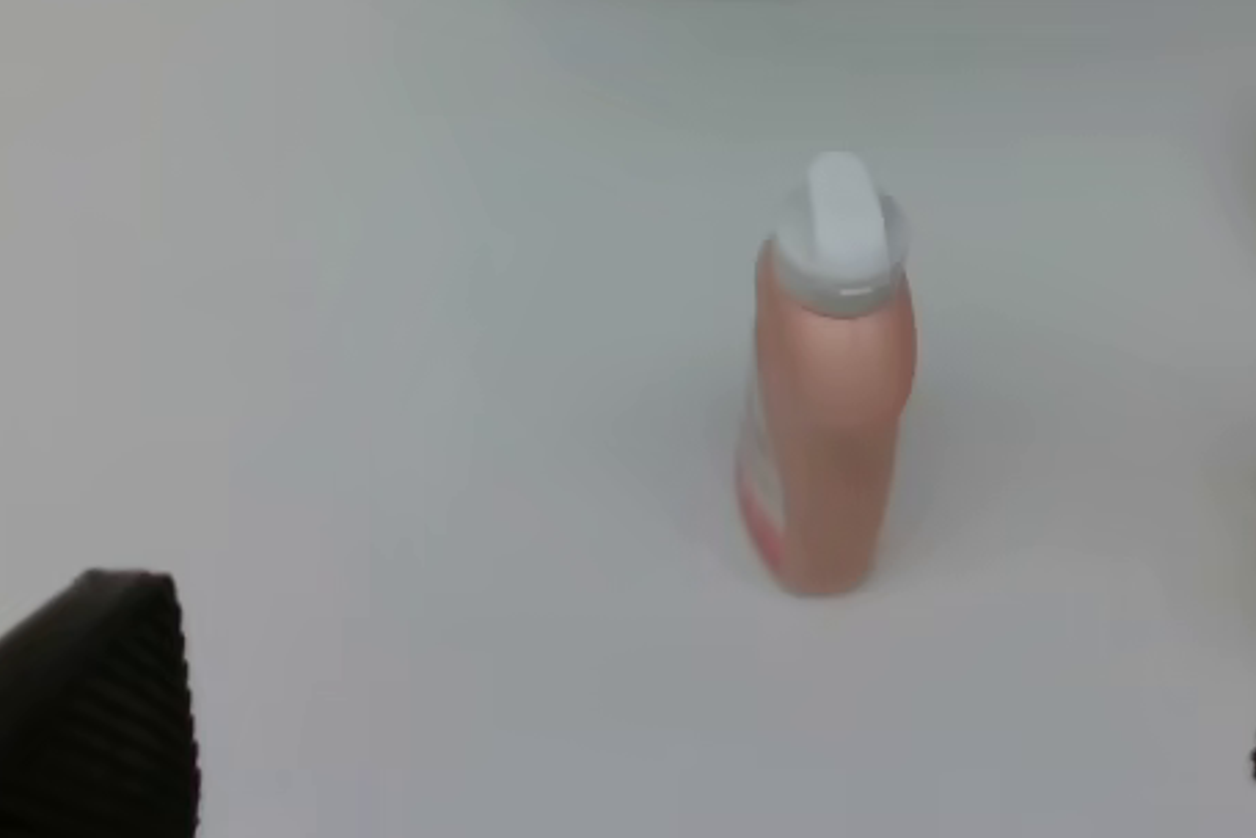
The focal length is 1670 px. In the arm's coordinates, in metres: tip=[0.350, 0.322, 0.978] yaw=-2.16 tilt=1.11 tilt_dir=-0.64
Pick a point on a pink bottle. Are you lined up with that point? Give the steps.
Pink bottle: at (830, 387)
Where the gripper would land if it went straight down: below the image
Error right in the image ~ 0.043 m
Error up in the image ~ 0.135 m
Image right, in the arm's axes = (cos(yaw), sin(yaw)) = (cos(-2.16), sin(-2.16)) = (-0.556, -0.831)
Image up, in the arm's axes = (-sin(yaw), cos(yaw)) = (0.831, -0.556)
Move = error right * image right + error up * image up = 0.043 * (-0.556, -0.831) + 0.135 * (0.831, -0.556) = (0.088, -0.111) m
New position = tip + move = (0.350, 0.322) + (0.088, -0.111) = (0.438, 0.211) m
Distance to move = sqrt(0.088**2 + (-0.111)**2) = 0.142 m
Lined up (within 0.02 m)? 0.142 >= 0.02, so no
